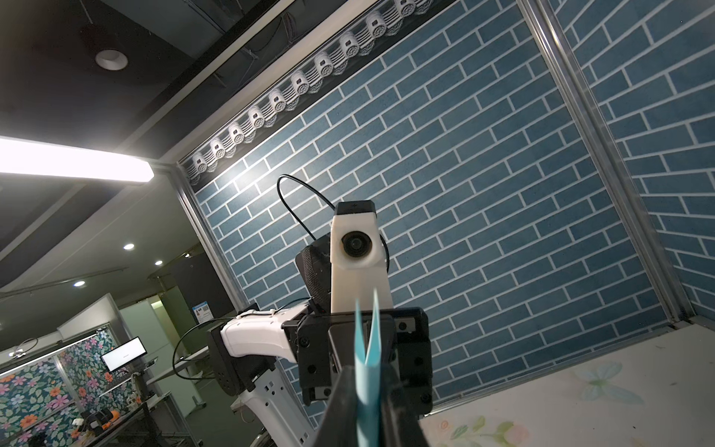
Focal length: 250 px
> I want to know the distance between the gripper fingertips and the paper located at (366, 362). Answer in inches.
roughly 0.7 in
